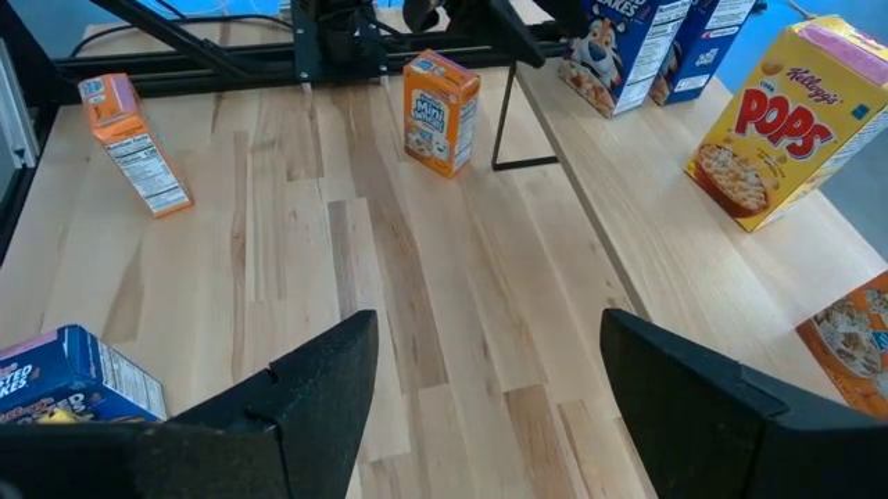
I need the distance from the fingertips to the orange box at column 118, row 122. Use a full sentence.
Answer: The distance from the fingertips to the orange box at column 118, row 122 is 43.5 cm.
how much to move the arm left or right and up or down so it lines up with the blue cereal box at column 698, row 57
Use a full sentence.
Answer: Lining up the fingers on the blue cereal box at column 698, row 57 means moving them 19.3 cm to the right and 7.6 cm up.
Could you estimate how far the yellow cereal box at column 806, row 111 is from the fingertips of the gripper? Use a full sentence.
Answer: The gap between the jaw tips and the yellow cereal box at column 806, row 111 is about 28.0 cm.
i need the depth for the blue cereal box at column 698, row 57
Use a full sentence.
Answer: The blue cereal box at column 698, row 57 is at a depth of 37.0 cm.
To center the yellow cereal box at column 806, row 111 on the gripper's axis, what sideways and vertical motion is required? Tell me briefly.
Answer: Go 20.5 cm to the right and 4.0 cm up.
